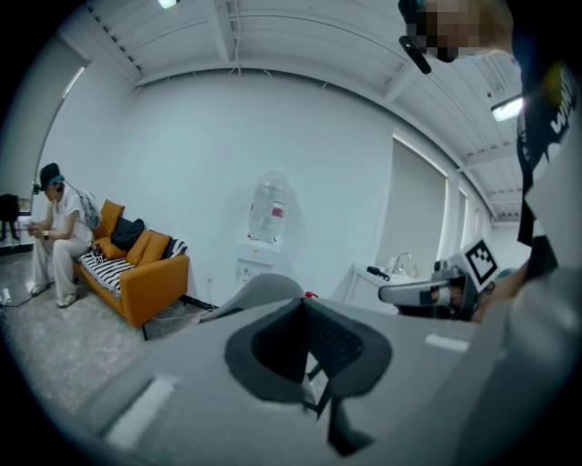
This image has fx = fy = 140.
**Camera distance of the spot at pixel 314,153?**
125 cm.

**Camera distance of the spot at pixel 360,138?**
129 cm.

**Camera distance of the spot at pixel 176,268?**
99 cm.

